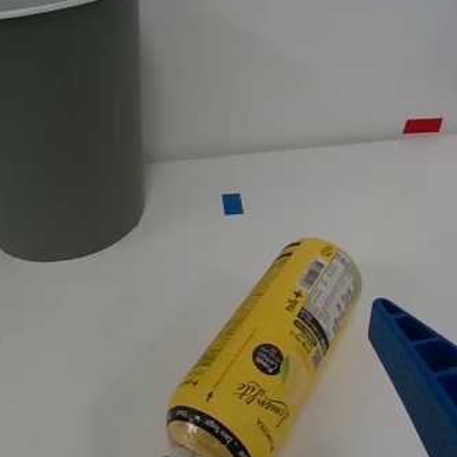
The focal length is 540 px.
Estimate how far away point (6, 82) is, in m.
0.382
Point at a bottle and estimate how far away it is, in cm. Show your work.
Position in the image: (265, 363)
Endpoints: (196, 361), (295, 414)
Span in pixels = sqrt((295 - 196)**2 + (414 - 361)**2) = 112 px
True span ~ 6.1 cm
Distance from the camera = focal length * true span / span in pixels = 540 * 6.1 / 112 = 29.4 cm
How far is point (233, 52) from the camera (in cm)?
58.0
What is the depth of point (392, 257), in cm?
45.6
